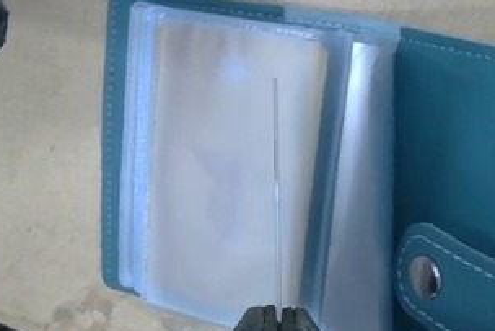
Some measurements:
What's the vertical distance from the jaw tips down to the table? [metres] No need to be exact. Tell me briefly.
The drop is 0.07 m.
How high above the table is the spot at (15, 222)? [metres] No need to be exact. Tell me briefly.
It's 0.00 m up.
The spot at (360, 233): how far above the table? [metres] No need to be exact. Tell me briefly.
Its height is 0.03 m.
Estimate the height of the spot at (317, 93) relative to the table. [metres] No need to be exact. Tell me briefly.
It's 0.02 m up.
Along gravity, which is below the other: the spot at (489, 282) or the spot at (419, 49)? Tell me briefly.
It's the spot at (419, 49).
